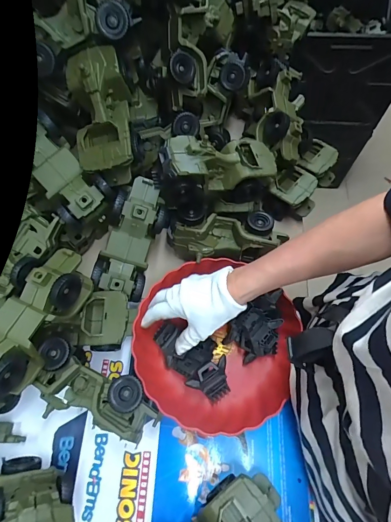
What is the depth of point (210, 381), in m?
0.448
